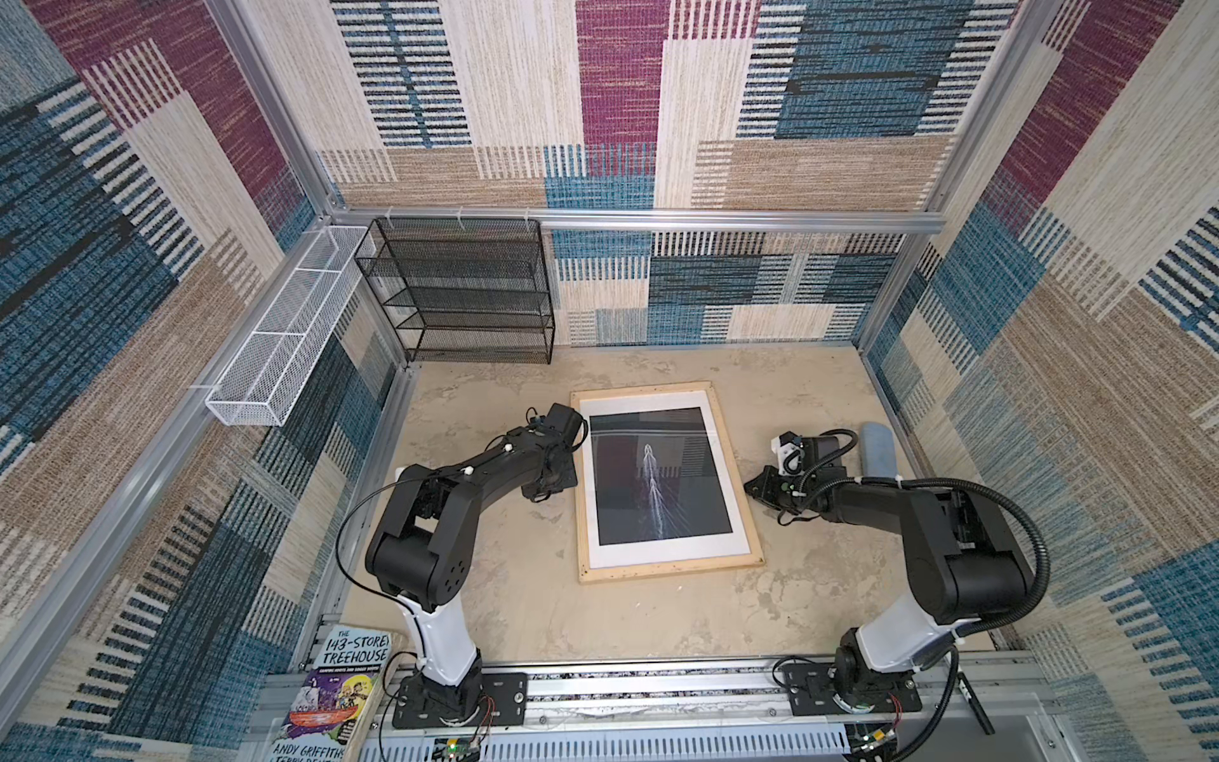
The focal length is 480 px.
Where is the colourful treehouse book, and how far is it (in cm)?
(348, 669), 75.9 cm
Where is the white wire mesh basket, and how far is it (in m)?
(265, 384), 0.715 m
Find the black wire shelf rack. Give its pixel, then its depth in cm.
(454, 289), 112.8 cm
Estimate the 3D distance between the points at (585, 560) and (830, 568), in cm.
45.1
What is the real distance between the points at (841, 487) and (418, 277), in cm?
95.9
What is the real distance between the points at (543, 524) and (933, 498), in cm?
65.6
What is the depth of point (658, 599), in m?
0.847
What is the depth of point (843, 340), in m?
1.277
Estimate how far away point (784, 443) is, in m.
0.925
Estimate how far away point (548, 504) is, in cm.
96.4
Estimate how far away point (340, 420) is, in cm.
100.1
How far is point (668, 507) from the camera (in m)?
0.942
